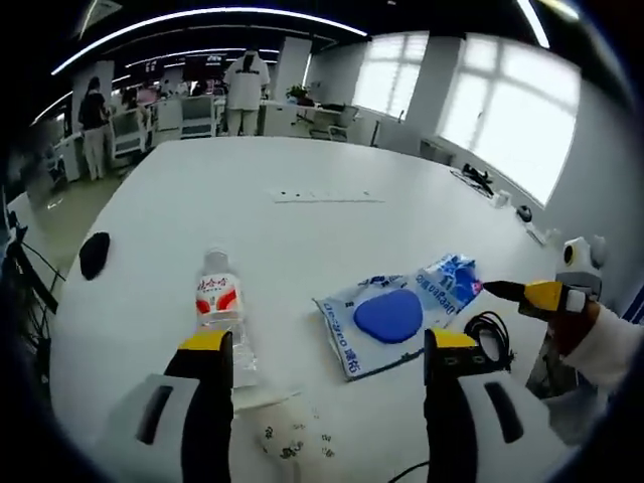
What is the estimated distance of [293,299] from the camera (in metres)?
0.268

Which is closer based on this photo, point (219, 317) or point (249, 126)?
point (219, 317)

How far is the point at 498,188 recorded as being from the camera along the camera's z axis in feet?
5.716

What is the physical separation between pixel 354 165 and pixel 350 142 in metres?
2.529

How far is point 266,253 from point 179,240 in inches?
6.11

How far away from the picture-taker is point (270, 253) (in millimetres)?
324

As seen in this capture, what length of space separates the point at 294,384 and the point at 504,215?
1298 mm

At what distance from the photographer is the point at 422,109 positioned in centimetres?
250.1

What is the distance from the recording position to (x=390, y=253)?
39.0 cm

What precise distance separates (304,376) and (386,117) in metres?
3.901

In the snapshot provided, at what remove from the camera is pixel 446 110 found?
2.154 meters

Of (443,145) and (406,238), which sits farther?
(443,145)

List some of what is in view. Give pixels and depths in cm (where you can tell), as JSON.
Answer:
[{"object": "black puck", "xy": [94, 254]}, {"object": "white table", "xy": [302, 242], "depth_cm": 36.0}, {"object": "red label", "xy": [221, 307], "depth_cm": 17.5}, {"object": "blue oval lid", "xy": [387, 317], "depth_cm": 25.9}, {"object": "black coiled cable", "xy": [493, 331]}, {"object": "white power strip", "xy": [327, 197], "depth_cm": 50.6}]

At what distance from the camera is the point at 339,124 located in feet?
9.859

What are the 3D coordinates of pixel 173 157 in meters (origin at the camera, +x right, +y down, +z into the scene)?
(-0.535, -0.284, 0.547)

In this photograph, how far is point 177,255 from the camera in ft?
0.883

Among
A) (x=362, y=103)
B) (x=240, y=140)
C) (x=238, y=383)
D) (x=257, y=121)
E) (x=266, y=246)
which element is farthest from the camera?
(x=362, y=103)

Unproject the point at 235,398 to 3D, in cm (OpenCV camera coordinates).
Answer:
(-9.2, 15.8, 15.2)
